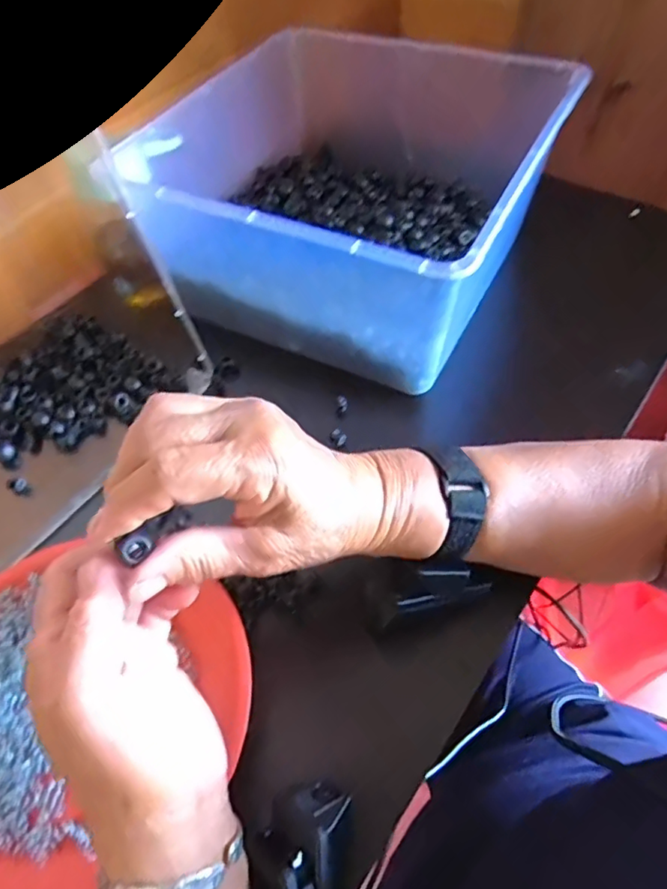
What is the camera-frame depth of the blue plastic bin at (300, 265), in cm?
48.1
